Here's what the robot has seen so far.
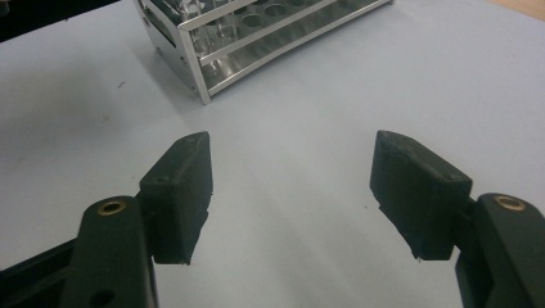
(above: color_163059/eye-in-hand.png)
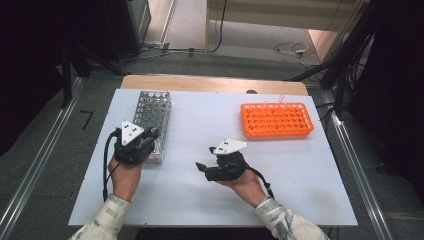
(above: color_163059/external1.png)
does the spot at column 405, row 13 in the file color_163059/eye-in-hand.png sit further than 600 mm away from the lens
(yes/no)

No

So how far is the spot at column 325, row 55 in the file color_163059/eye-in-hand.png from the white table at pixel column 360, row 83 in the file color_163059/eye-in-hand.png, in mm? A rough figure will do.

Roughly 48 mm

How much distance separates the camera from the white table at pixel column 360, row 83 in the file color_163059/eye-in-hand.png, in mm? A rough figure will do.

Roughly 241 mm

